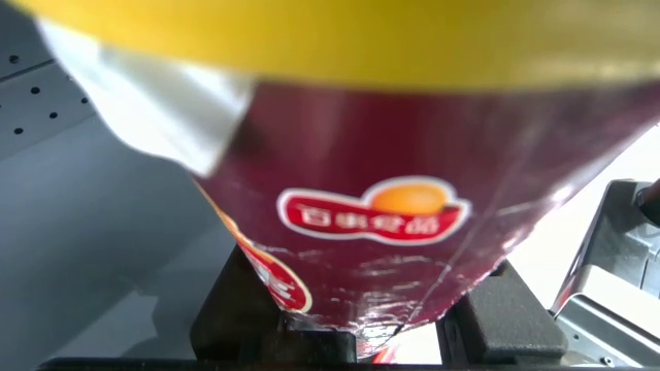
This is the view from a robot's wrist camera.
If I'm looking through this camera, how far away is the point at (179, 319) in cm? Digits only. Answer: 20.5
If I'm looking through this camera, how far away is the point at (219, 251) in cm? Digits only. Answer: 23.3
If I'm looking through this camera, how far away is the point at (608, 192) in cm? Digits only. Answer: 49.8
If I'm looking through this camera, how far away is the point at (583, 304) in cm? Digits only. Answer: 38.4
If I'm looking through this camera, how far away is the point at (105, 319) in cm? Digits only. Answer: 19.6
